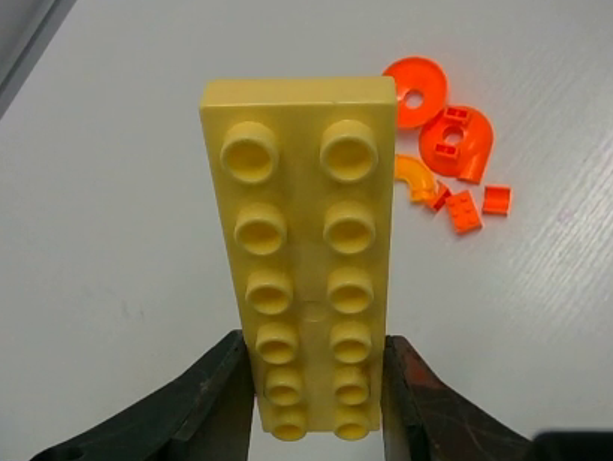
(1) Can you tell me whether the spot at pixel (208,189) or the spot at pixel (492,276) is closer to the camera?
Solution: The spot at pixel (492,276)
